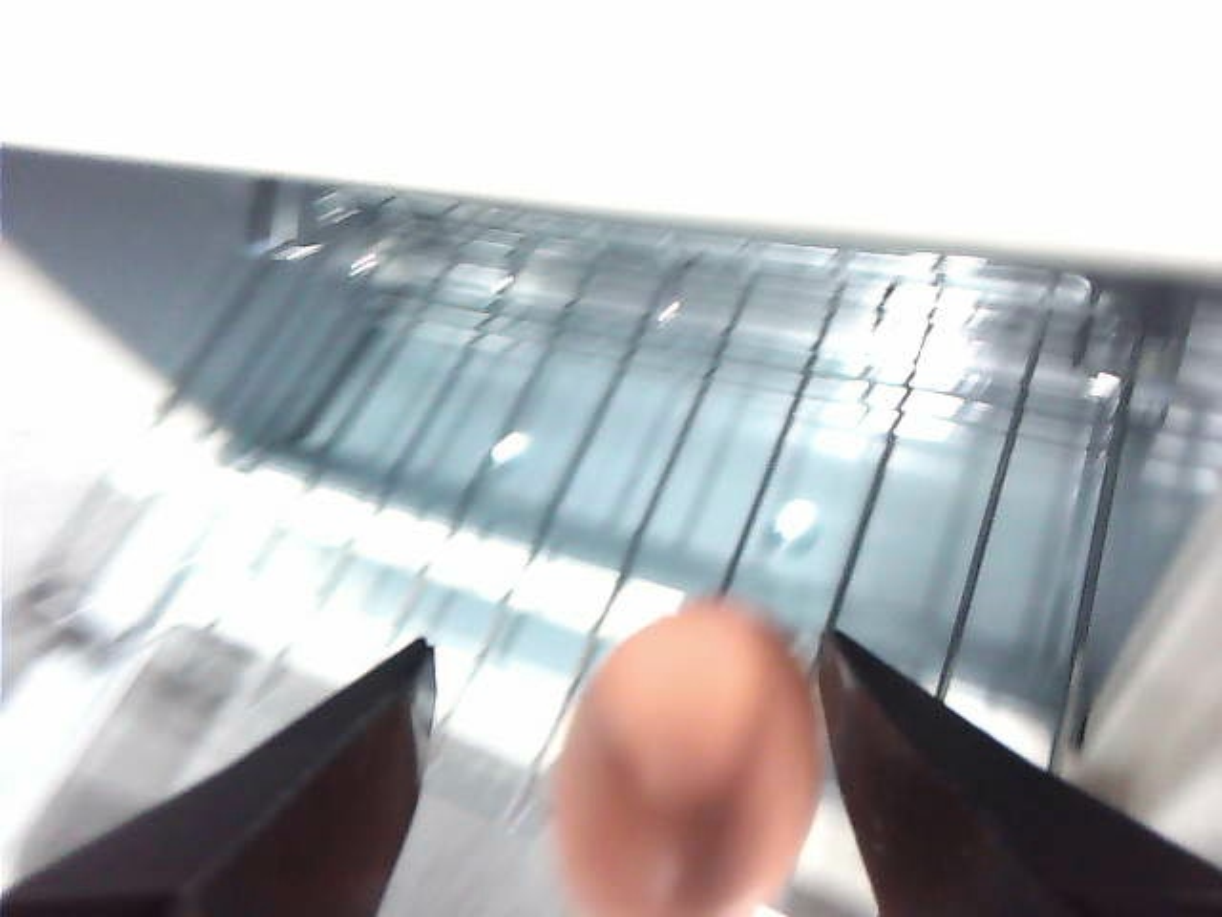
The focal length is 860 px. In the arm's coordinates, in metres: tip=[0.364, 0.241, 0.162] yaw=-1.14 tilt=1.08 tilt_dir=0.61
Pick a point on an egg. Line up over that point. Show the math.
Egg: at (688, 755)
Spot straight below the gripper: (659, 699)
Offset right in the image ~ 0.004 m
Offset up in the image ~ -0.010 m
Image right, in the arm's axes = (cos(yaw), sin(yaw)) = (cos(-1.14), sin(-1.14)) = (0.418, -0.909)
Image up, in the arm's axes = (-sin(yaw), cos(yaw)) = (0.909, 0.418)
Move = offset right * image right + offset up * image up = 0.004 * (0.418, -0.909) + (-0.010) * (0.909, 0.418) = (-0.007, -0.008) m
New position = tip + move = (0.364, 0.241) + (-0.007, -0.008) = (0.357, 0.233) m
Length of the move = sqrt((-0.007)**2 + (-0.008)**2) = 0.011 m
Lined up before the move (within 0.02 m)? 0.011 < 0.02, so yes
